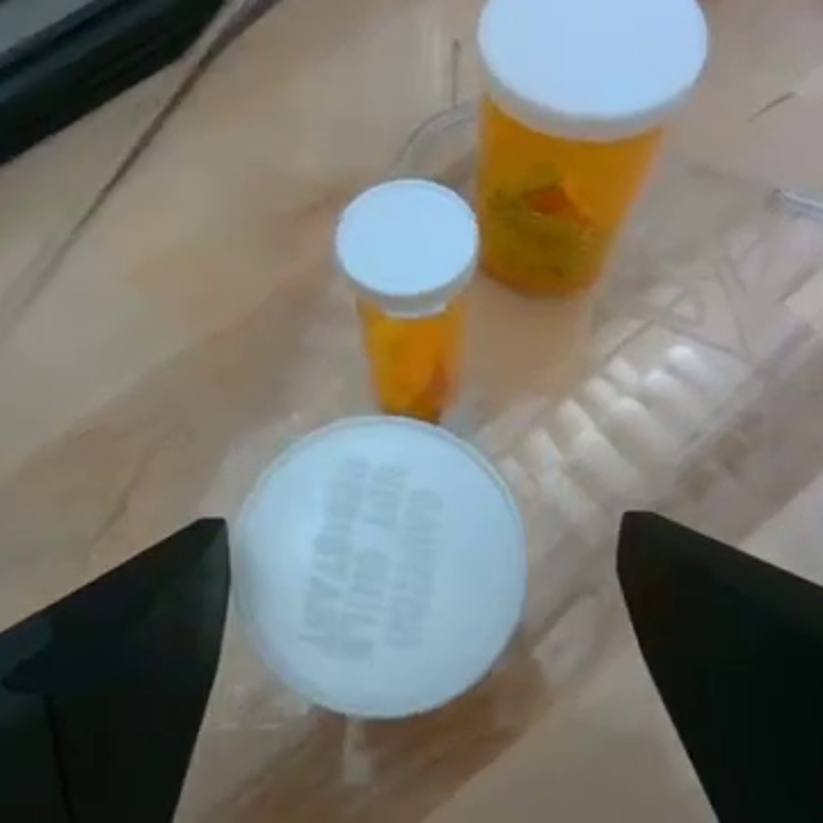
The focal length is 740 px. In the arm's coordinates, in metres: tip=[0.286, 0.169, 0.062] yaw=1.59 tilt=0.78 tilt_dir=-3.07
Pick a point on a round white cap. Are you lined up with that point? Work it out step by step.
Round white cap: pixel (382, 563)
Going straight down, the gripper lands at: (419, 559)
Offset right in the image ≈ -0.006 m
Offset up in the image ≈ -0.001 m
Image right, in the arm's axes = (cos(yaw), sin(yaw)) = (cos(1.59), sin(1.59)) = (-0.019, 1.000)
Image up, in the arm's axes = (-sin(yaw), cos(yaw)) = (-1.000, -0.019)
Move = offset right · image right + offset up · image up = -0.006 · (-0.019, 1.000) + (-0.001) · (-1.000, -0.019) = (0.001, -0.006) m
New position = tip + move = (0.286, 0.169) + (0.001, -0.006) = (0.287, 0.163) m
Distance to move = √(0.001² + (-0.006)²) = 0.006 m
Lined up (within 0.02 m)? 0.006 < 0.02, so yes
